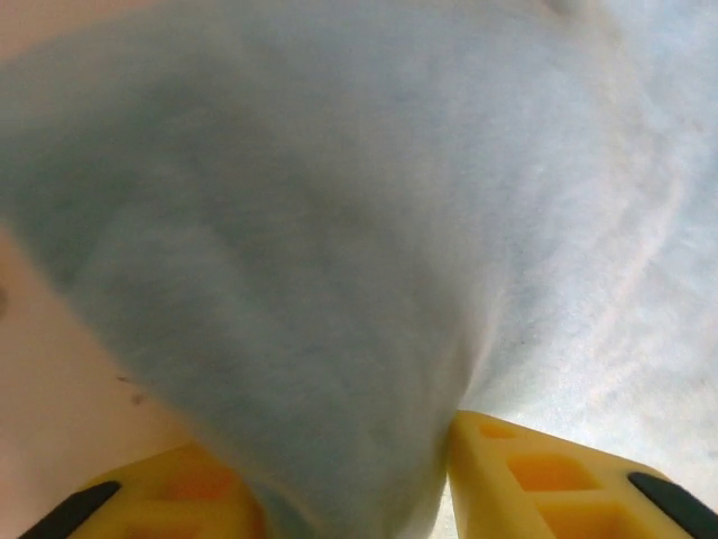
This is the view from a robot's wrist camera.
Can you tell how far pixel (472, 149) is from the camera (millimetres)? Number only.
88
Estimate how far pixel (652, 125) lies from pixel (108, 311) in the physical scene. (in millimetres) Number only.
127
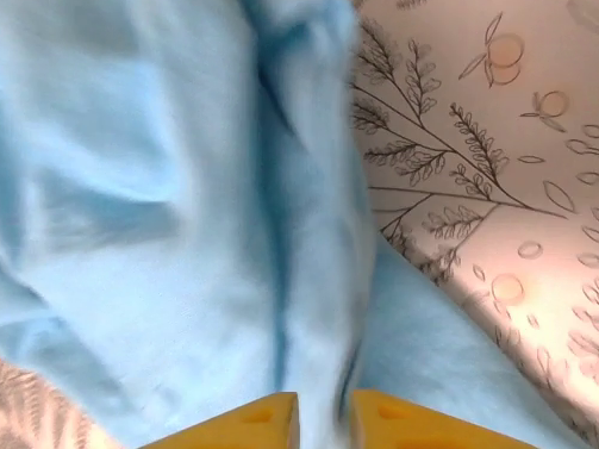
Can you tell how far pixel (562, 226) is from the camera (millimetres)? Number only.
128
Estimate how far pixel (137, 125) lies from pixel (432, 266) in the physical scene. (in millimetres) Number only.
98
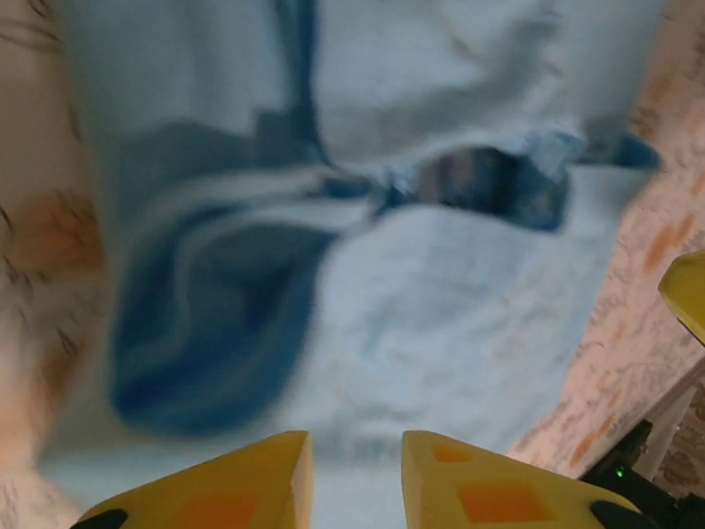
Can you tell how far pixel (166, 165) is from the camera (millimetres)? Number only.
106
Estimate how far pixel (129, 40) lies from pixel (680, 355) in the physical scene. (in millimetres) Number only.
635
